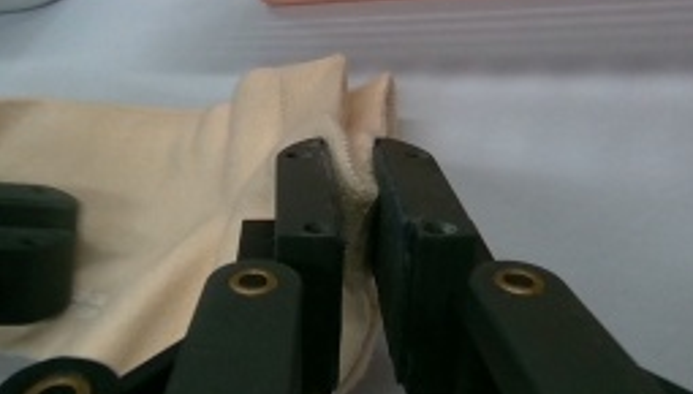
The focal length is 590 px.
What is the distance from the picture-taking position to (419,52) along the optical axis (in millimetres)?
171

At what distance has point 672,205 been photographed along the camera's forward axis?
12.5 centimetres

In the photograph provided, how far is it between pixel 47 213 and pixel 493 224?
0.106m

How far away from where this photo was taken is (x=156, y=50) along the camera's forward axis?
8.53 inches

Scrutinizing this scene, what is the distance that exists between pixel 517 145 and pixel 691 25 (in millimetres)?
52

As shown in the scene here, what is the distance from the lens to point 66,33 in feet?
0.810

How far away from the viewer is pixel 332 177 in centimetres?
9.8

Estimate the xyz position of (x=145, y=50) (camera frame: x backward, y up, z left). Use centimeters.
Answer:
(-21.9, 5.6, 7.7)

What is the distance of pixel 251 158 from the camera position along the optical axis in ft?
0.534

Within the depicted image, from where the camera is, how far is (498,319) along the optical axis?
67mm

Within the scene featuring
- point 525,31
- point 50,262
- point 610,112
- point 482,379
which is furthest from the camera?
point 525,31

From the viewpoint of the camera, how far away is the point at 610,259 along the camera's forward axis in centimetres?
12.3

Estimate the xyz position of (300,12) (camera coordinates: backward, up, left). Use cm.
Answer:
(-20.1, 6.4, 1.6)

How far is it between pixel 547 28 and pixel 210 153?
10.0cm

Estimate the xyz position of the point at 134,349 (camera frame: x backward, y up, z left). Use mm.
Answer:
(-126, -33, 46)

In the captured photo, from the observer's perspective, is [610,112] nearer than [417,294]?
No

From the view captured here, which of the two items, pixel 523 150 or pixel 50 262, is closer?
pixel 50 262

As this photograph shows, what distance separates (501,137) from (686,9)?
0.057 metres

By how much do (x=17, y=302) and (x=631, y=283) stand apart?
0.403 feet

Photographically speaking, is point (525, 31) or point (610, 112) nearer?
point (610, 112)

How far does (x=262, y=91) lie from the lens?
0.173 meters

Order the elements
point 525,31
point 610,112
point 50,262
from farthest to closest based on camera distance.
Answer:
point 525,31 > point 610,112 > point 50,262
